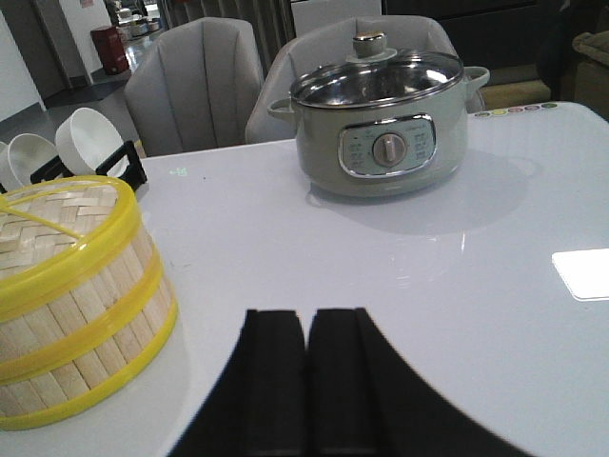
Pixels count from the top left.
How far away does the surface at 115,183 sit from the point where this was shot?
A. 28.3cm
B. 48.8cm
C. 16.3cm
B
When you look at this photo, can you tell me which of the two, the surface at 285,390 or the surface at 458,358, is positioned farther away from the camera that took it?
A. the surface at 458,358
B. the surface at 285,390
A
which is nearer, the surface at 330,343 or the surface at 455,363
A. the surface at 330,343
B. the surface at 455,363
A
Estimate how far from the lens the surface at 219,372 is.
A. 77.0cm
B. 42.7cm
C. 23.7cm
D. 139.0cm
B
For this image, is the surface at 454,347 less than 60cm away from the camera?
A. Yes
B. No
A
